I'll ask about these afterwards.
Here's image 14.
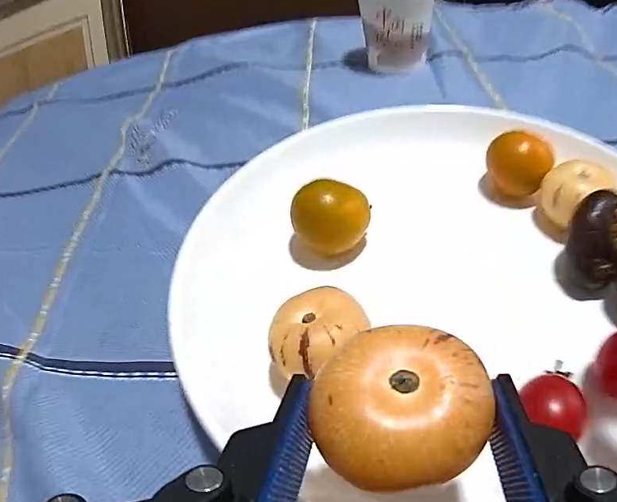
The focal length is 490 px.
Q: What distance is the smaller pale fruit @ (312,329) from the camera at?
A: 16.9 centimeters
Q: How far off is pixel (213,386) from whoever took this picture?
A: 17.0 centimeters
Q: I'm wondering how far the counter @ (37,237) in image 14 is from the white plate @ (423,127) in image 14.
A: 27.2 centimeters
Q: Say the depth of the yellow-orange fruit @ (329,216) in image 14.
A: 22.3 centimeters
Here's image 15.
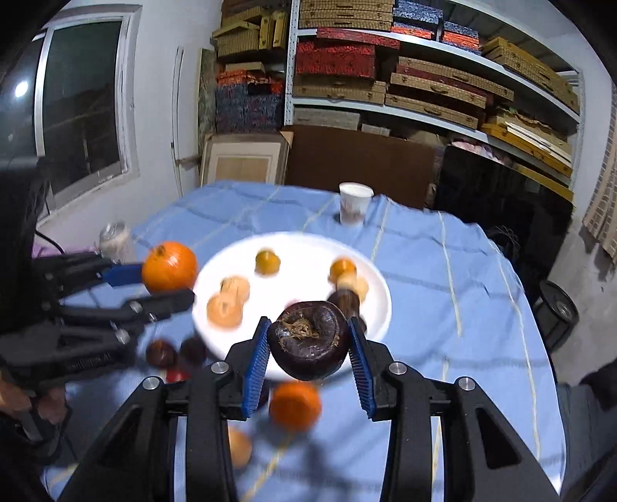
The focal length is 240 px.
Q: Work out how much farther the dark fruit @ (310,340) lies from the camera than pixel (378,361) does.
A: 2.5 centimeters
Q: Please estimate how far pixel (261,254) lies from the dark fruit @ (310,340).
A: 25.0 centimeters
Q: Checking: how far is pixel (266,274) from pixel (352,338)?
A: 26.3 centimeters
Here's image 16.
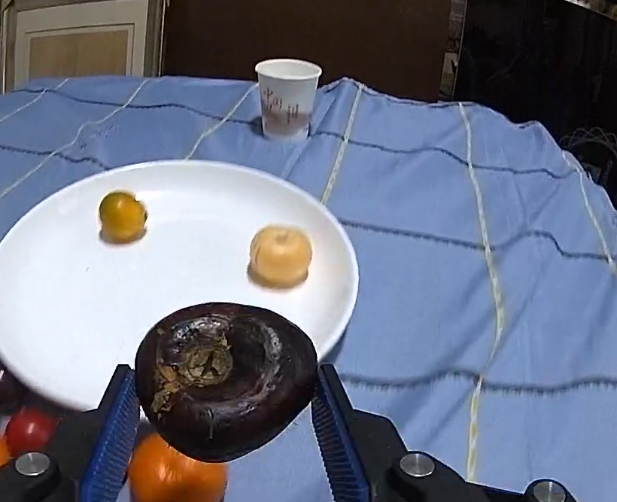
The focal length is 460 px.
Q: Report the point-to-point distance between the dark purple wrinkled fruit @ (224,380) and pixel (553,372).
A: 27.7 centimeters
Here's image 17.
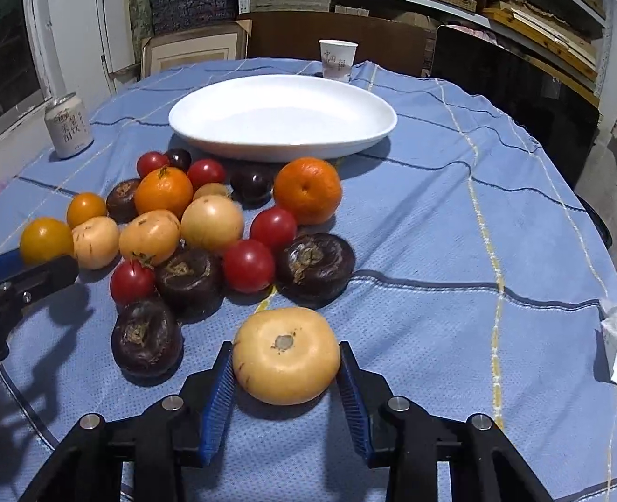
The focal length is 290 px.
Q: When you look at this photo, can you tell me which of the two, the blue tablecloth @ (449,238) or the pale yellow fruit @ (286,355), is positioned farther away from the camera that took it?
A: the blue tablecloth
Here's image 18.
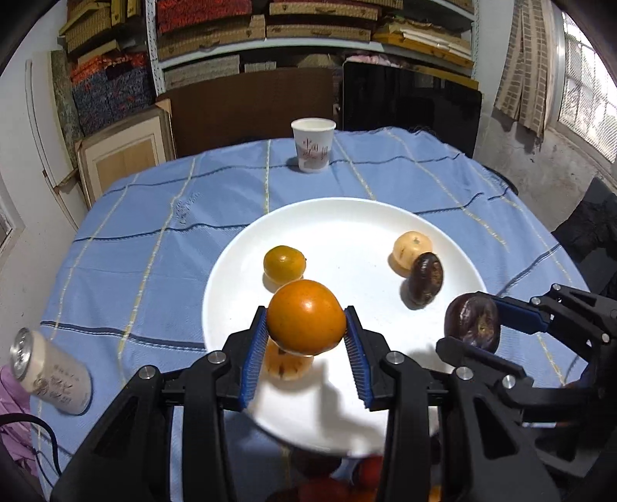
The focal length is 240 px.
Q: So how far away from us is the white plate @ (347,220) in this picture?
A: 27.3 centimeters
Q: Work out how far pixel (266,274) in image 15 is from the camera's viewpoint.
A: 35.4 centimeters
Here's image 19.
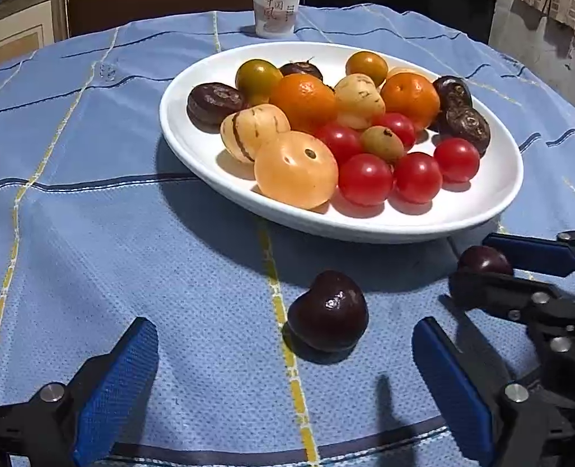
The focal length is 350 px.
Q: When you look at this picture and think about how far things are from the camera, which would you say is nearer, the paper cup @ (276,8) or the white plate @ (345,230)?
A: the white plate
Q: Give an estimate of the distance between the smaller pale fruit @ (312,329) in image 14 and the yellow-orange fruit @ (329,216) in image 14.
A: 7.0 centimeters
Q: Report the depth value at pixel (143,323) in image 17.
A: 12.5 centimeters
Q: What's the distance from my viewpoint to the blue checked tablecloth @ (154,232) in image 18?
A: 29.6 centimeters
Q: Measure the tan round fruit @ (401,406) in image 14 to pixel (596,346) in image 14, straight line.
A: 13.6 centimeters
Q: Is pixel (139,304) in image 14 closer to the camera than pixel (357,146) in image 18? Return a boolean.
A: true
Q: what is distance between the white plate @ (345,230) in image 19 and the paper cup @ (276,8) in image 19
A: 38.0 centimeters
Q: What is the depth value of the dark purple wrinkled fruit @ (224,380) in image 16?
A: 10.8 centimeters
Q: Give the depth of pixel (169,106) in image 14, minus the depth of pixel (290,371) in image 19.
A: 28.0 centimeters
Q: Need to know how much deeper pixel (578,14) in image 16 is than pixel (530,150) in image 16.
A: 41.3 centimeters
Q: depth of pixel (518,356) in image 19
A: 14.0 centimeters
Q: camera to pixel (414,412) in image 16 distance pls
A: 25.5 centimeters
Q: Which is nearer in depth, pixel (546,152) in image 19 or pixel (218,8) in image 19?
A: pixel (546,152) in image 19
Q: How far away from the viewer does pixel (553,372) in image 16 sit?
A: 29.3 centimeters
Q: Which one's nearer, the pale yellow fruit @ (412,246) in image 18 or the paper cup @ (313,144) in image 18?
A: the pale yellow fruit
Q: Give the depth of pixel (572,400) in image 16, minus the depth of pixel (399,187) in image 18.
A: -9.2 centimeters
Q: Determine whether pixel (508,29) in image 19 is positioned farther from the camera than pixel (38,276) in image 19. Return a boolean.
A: true
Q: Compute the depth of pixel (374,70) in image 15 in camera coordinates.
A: 87.2 centimeters
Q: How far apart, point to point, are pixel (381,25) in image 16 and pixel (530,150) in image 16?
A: 80.3 centimeters
